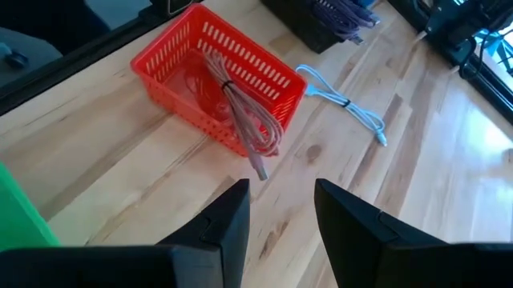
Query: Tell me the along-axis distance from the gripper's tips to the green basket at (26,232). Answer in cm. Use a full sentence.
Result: The forward distance from the fingertips along the approach axis to the green basket is 3.7 centimeters.
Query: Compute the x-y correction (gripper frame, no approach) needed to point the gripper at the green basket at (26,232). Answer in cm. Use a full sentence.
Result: Aligning the claw with the green basket at (26,232) in the end effector's frame takes 15.9 centimeters to the left and 5.3 centimeters down.
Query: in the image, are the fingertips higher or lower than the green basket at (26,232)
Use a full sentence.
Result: The fingertips are higher in the image.
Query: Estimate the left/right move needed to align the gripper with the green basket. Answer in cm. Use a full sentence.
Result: Taken left-right from the claw, the green basket is located 15.9 centimeters to the left.
